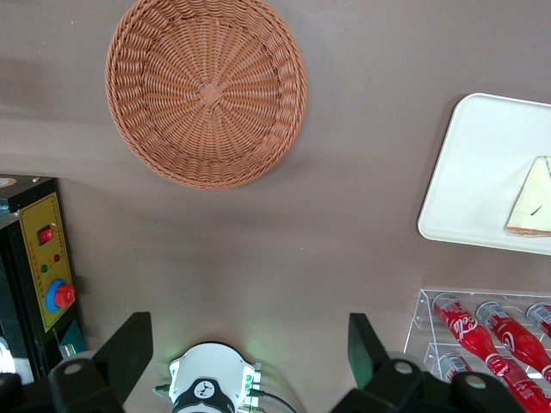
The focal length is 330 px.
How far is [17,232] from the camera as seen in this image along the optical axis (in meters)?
0.495

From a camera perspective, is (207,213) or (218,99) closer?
(218,99)

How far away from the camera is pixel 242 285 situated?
67.5 centimetres

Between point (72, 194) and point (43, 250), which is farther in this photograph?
point (72, 194)

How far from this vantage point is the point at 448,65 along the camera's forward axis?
20.79 inches

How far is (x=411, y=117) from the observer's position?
556 millimetres

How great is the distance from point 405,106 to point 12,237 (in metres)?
0.641

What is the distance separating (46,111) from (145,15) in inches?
9.64

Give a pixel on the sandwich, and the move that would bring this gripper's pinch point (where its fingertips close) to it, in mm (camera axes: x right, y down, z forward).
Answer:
(530, 199), offset (456, -73, 419)

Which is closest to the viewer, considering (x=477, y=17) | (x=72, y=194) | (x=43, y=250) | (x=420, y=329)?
(x=477, y=17)

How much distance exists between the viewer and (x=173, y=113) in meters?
0.536

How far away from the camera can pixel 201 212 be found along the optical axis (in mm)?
616

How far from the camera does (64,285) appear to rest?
59.8cm

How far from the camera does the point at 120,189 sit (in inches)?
23.57

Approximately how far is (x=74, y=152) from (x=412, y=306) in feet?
2.343

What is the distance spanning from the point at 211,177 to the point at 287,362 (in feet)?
1.531

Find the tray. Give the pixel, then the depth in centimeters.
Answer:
(477, 171), 59.1 centimeters

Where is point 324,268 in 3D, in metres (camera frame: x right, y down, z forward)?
(0.092, 0.113, 0.663)

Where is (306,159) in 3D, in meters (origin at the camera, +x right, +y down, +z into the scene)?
(0.050, -0.089, 0.581)
